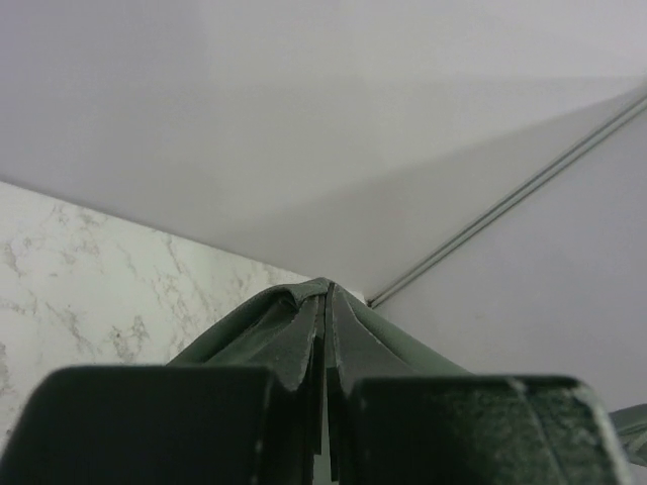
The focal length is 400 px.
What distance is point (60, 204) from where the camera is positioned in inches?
29.06

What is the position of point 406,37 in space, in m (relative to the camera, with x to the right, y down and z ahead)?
(0.130, -0.346, 0.658)

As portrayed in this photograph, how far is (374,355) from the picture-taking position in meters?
0.08

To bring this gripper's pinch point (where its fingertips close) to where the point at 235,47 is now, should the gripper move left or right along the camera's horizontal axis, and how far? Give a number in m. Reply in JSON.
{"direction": "left", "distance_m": 0.145}

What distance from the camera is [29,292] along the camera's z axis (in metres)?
0.61

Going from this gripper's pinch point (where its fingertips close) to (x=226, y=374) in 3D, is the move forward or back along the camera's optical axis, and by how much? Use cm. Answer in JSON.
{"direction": "back", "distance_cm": 11.5}

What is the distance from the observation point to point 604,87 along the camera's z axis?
0.82 metres

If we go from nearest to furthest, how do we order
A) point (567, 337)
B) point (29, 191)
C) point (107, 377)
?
point (107, 377)
point (29, 191)
point (567, 337)

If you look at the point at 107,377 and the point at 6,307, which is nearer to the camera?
the point at 107,377

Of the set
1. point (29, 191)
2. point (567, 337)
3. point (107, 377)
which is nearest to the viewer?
point (107, 377)

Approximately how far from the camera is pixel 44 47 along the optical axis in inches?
21.90

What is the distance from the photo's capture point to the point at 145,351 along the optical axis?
26.70 inches

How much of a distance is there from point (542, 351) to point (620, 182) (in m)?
0.40

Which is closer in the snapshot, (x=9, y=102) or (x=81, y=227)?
(x=9, y=102)

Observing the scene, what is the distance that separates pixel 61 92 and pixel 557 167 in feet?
3.38

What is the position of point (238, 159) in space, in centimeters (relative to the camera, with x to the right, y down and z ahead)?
(-17.8, -16.6, 77.1)

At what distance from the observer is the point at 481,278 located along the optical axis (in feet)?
3.39

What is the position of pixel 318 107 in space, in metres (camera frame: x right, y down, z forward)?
(-0.019, -0.250, 0.723)

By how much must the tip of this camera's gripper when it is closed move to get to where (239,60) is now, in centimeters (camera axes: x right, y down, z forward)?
(-14.2, -31.3, 47.9)

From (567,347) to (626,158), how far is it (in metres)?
0.43

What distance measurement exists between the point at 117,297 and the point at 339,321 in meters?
0.71

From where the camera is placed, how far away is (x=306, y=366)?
7.7 centimetres

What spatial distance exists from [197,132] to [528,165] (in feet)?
2.48

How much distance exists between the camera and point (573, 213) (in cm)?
90.5

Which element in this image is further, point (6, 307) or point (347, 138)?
point (347, 138)

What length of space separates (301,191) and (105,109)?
396 millimetres

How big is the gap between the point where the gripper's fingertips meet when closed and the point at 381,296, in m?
1.13
